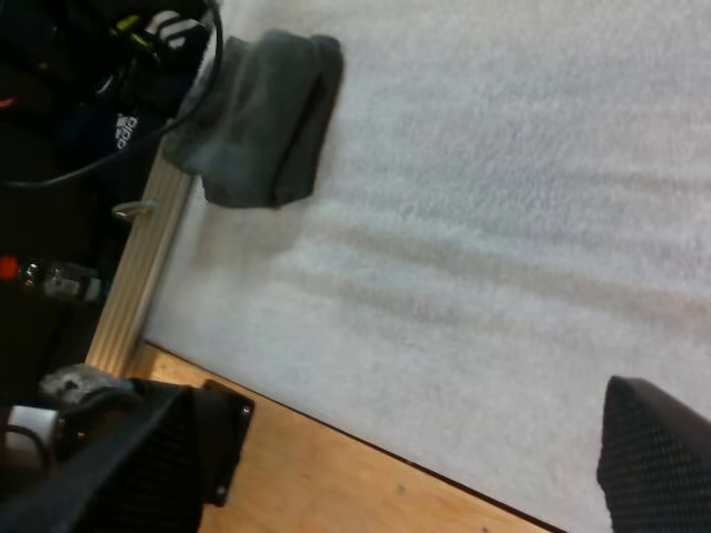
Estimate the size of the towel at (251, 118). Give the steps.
Physical size ≈ 18.5 cm
Opposite edges: (228, 206), (275, 30)
Size in pixels = √((275 - 228)² + (206 - 30)²) = 182 px
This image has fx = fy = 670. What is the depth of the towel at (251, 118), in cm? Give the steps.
Distance = focal length × physical size / size in pixels = 670 × 18.5 / 182 = 68.1 cm
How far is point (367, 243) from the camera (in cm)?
55.9
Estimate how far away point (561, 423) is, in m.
0.402
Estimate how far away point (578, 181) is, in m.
0.435
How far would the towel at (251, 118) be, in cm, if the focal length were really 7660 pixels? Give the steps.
Distance = focal length × physical size / size in pixels = 7660 × 18.5 / 182 = 778.6 cm
